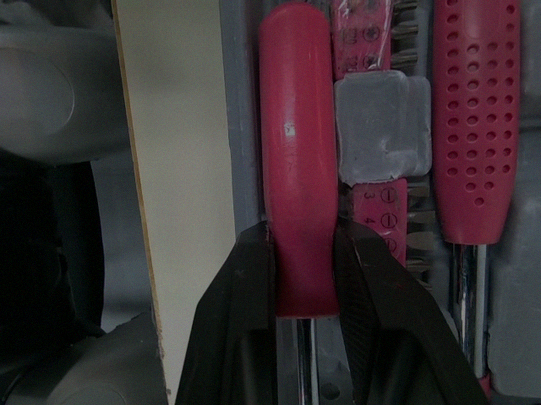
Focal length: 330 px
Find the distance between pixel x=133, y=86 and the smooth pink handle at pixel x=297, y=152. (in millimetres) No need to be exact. 81 millimeters
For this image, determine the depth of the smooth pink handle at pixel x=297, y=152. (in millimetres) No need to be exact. 85 millimeters
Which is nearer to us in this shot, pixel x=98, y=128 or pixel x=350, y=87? pixel x=350, y=87
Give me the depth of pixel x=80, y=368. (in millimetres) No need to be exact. 252 millimeters
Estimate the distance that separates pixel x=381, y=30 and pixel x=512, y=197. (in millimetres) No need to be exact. 63 millimeters
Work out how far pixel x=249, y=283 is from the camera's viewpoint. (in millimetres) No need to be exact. 67 millimeters
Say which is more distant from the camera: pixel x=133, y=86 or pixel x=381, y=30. pixel x=133, y=86
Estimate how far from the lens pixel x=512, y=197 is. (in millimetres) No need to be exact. 98 millimeters
